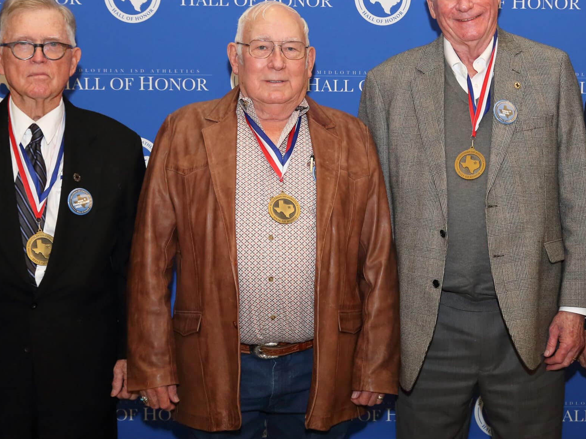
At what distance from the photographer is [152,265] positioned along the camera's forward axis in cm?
235

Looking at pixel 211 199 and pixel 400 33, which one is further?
pixel 400 33

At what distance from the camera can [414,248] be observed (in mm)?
2418

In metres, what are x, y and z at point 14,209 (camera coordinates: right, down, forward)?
(-0.88, -0.03, 2.35)

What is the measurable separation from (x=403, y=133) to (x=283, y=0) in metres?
1.14

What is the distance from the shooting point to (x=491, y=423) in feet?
8.41

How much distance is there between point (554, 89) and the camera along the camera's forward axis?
94.5 inches

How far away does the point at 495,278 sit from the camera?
2.35 meters

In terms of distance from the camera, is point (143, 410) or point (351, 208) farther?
point (143, 410)

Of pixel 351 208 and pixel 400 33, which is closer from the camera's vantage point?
pixel 351 208

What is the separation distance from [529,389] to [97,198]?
1620mm

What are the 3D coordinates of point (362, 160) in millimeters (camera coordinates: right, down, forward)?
(237, -199, 2390)

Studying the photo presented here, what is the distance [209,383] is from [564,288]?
125 cm

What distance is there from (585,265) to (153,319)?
1.46 meters

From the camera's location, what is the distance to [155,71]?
132 inches

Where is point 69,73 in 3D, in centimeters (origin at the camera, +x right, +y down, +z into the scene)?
(-78, -51, 253)

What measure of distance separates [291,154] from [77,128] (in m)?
0.74

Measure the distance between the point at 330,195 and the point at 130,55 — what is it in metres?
1.53

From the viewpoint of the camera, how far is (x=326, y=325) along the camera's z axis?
2.31 metres

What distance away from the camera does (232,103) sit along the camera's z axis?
2.43m

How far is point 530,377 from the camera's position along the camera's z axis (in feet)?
8.03
